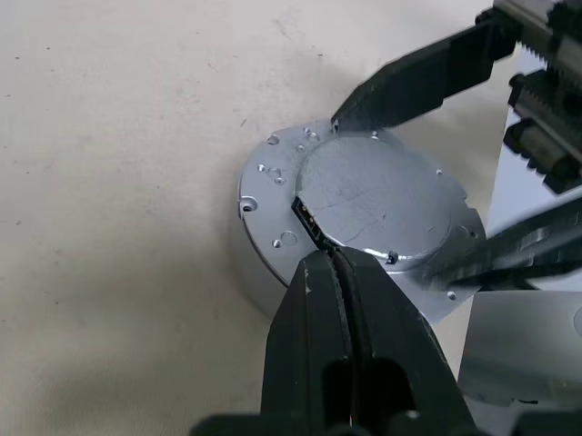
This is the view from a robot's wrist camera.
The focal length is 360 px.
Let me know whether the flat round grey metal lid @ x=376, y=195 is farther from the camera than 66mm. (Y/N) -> Y
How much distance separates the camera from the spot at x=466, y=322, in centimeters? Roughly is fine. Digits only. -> 15
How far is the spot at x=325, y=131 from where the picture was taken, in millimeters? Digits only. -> 136
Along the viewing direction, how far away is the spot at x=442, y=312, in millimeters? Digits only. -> 103
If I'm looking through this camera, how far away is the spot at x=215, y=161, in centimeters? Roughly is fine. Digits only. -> 15
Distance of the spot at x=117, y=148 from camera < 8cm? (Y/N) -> N
